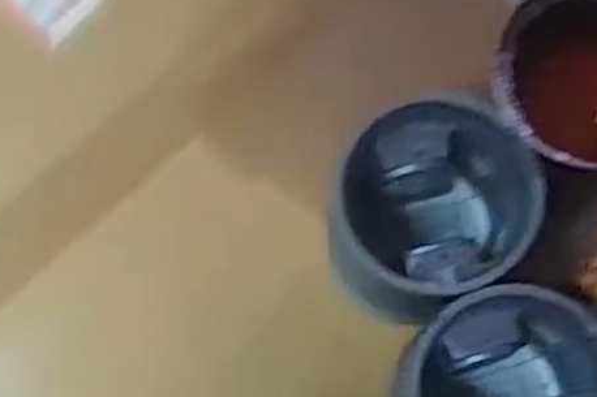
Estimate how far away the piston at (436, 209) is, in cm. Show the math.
Edge pixels: (423, 99), (423, 324)
Real size ≈ 10.8 cm
Size in the image = 324 - 99 = 225 px
Focal length ≈ 870 px
Depth = focal length * real size / size in the image = 870 * 10.8 / 225 = 41.8 cm
